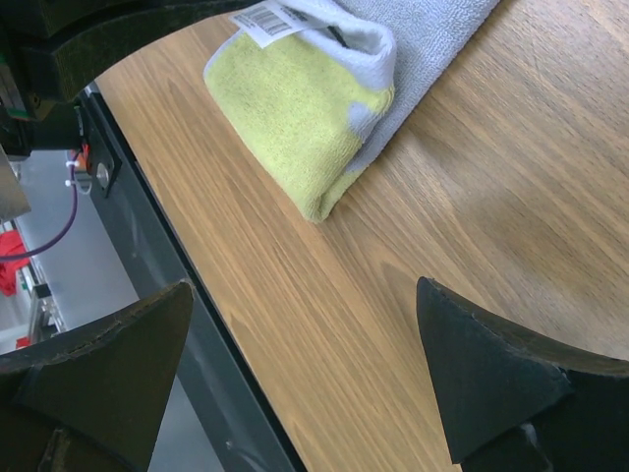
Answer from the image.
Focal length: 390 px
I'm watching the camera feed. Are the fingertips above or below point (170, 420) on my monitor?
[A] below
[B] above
B
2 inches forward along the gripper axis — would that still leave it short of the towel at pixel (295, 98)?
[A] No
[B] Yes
B
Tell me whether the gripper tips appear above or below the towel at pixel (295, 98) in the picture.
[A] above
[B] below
B
